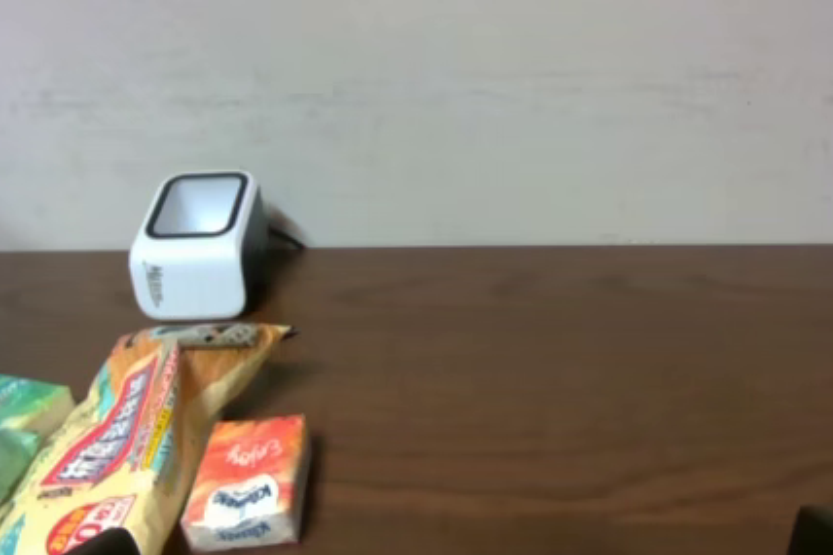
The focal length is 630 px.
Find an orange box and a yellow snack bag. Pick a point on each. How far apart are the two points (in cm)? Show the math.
Orange box: at (244, 509), depth ≈ 29.3 cm
Yellow snack bag: at (109, 476), depth ≈ 29.8 cm
Offset across the image ≈ 6.7 cm
Depth offset = 29.8 − 29.3 = 0.5 cm
Distance = √(offset across the image² + depth offset²) = √(6.7² + 0.5²) = 6.7 cm
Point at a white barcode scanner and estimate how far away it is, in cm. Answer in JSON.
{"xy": [199, 244], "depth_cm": 48.1}
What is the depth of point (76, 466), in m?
0.314
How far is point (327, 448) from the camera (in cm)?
36.7
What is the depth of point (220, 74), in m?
0.548
